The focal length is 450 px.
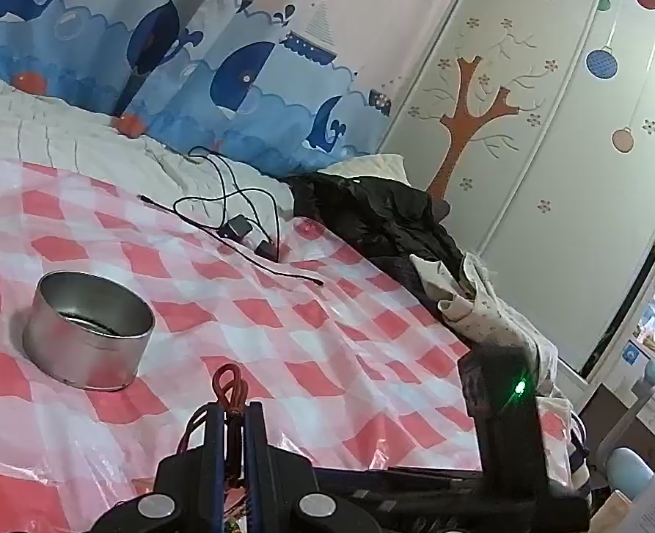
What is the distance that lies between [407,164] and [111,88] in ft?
4.148

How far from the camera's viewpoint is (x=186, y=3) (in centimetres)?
98.0

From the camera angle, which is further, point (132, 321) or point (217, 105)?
point (217, 105)

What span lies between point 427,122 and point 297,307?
59.75 inches

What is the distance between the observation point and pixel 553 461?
58.9cm

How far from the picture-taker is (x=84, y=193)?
0.570 m

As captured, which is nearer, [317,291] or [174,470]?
[174,470]

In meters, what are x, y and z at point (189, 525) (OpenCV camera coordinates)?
(-0.023, 0.047, 0.069)

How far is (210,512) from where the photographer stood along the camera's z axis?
0.237ft

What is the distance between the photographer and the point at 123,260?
47.7cm

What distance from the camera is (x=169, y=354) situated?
0.370 m

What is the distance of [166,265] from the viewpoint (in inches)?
21.25

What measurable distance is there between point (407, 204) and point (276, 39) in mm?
534

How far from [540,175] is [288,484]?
1838mm

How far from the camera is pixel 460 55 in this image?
1832mm

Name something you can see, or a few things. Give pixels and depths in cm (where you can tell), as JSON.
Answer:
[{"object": "round metal tin", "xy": [89, 330]}, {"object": "whale curtain", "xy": [83, 16], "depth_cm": 85.6}]

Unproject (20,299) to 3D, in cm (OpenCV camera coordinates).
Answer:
(-25.2, 2.5, 31.2)

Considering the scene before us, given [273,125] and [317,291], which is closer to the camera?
[317,291]
